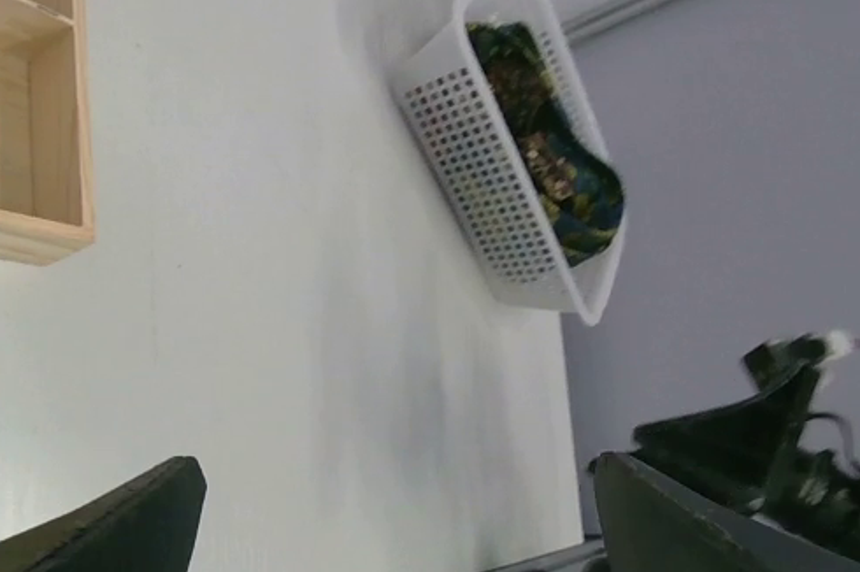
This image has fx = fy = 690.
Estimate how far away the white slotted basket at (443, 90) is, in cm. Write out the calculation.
True span ≈ 32.7 cm
Edges: (454, 4), (585, 322)
Apparent span = √((585 - 454)² + (322 - 4)²) = 344 px
Depth = focal length × true span / apparent span = 690 × 32.7 / 344 = 65.6 cm
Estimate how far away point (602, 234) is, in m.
0.771
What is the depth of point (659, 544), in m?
0.113
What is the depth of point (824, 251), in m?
0.803
